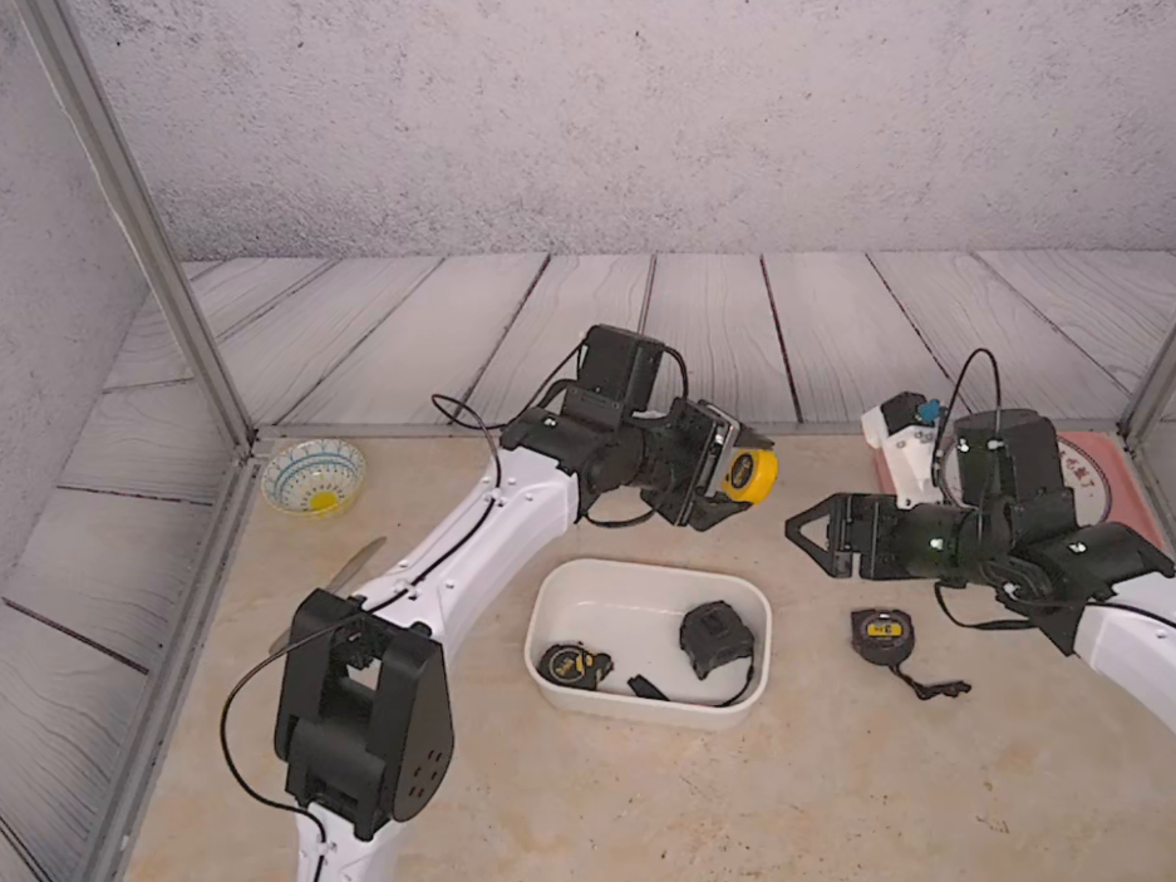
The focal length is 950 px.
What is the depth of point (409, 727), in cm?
53.7
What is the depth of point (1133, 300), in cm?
113.7
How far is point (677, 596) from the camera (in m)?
1.015
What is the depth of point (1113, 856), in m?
0.887
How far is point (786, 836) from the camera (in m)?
0.896
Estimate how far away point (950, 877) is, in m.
0.868
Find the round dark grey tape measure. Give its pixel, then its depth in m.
(884, 637), 0.993 m
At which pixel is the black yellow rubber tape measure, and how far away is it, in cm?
(572, 664), 97.6 cm
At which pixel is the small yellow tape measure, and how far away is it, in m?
(751, 476), 0.863 m
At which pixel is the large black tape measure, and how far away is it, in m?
(710, 636), 0.994 m
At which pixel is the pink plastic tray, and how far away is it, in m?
(1125, 507), 1.142 m
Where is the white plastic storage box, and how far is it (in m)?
(633, 612), 1.055 m
